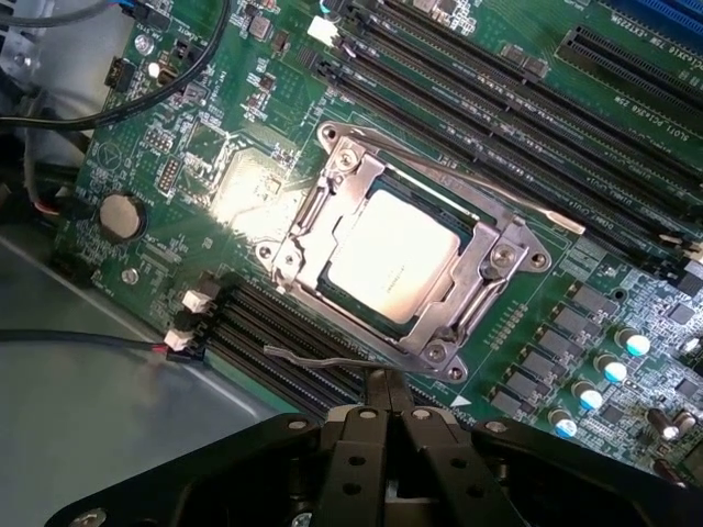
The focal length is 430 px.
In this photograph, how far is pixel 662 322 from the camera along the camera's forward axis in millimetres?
158

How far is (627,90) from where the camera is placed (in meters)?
0.146

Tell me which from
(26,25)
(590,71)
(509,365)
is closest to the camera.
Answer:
(590,71)

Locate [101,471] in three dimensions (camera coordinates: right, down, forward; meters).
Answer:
(-0.123, 0.100, 0.211)

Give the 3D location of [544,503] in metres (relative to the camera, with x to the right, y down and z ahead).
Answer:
(0.040, 0.049, 0.090)

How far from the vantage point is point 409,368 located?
0.179 metres

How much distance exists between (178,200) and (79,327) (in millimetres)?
80

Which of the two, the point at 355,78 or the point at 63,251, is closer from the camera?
the point at 355,78

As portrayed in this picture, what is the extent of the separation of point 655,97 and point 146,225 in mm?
205

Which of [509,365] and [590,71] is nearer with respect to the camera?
[590,71]

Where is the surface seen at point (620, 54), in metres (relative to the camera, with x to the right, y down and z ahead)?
(0.086, -0.069, 0.137)

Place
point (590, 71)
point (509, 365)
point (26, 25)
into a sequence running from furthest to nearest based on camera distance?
1. point (26, 25)
2. point (509, 365)
3. point (590, 71)

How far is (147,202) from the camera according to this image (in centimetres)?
19.3

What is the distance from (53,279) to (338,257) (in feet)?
0.455

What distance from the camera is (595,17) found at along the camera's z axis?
144 millimetres

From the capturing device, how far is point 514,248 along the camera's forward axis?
0.159 metres

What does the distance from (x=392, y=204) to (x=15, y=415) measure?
216 millimetres

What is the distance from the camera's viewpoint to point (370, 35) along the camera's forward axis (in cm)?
15.6

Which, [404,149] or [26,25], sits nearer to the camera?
[404,149]

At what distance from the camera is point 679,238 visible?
14.1 centimetres

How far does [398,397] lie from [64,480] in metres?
0.195

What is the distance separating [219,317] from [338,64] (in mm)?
115

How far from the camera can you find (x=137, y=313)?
20.6 cm
